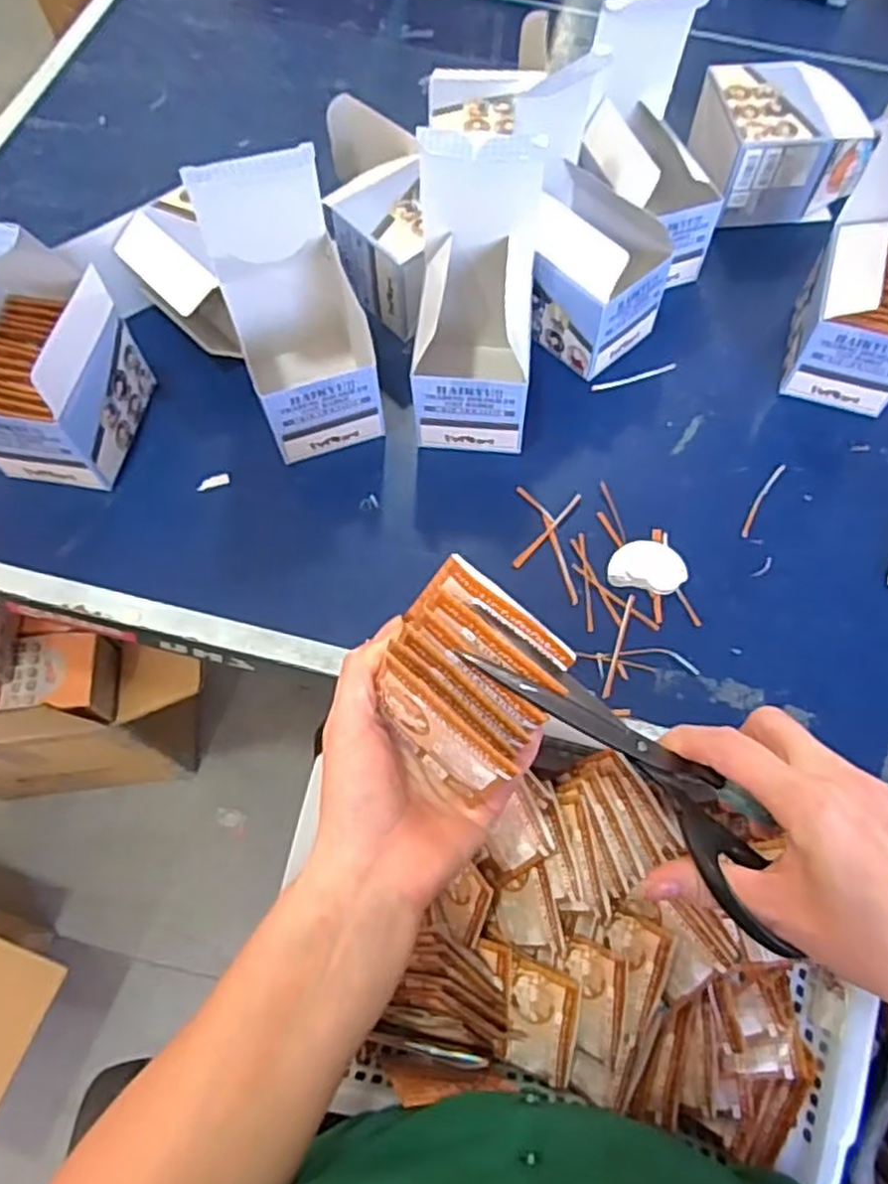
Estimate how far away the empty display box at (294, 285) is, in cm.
49.2
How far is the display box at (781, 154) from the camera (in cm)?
64.4
